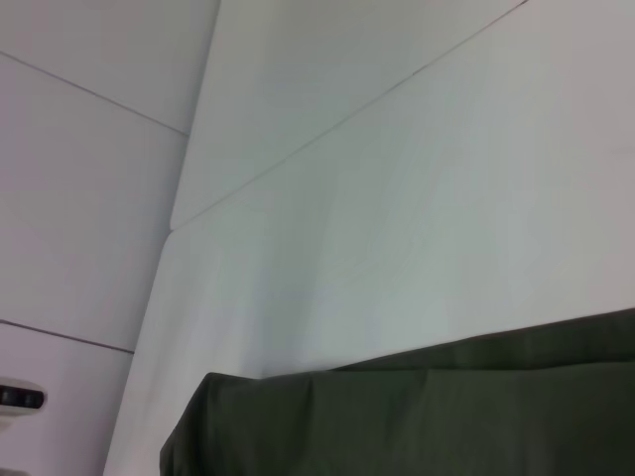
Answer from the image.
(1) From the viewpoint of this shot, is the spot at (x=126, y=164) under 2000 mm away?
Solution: Yes
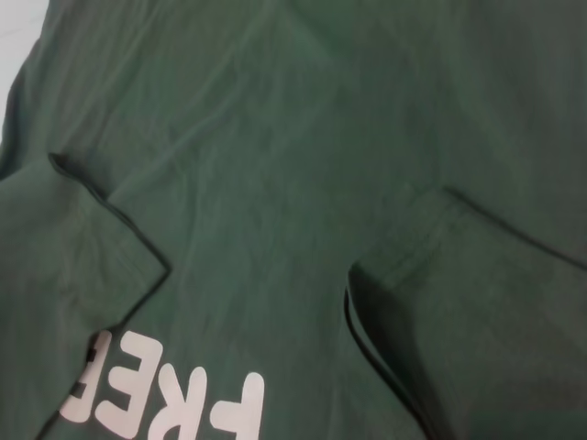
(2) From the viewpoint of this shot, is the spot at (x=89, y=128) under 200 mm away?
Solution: No
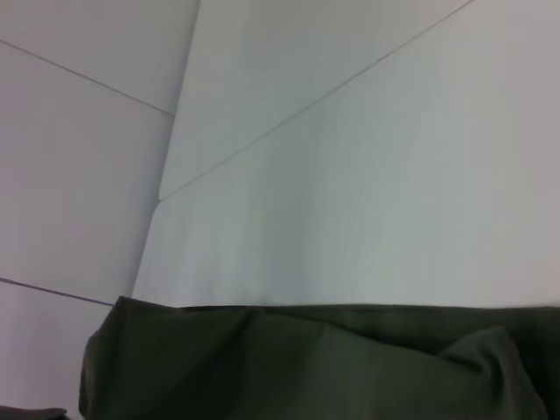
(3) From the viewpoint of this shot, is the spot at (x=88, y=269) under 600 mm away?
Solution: No
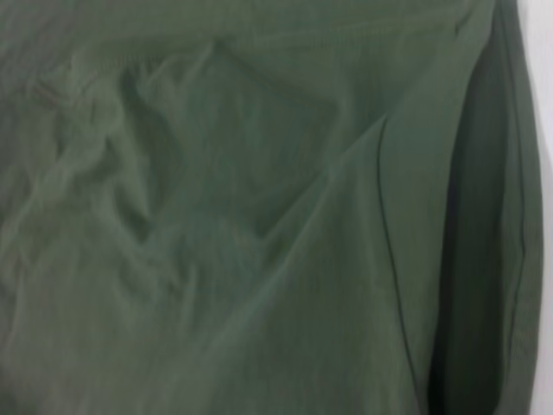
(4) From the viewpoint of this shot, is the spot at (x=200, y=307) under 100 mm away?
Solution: No
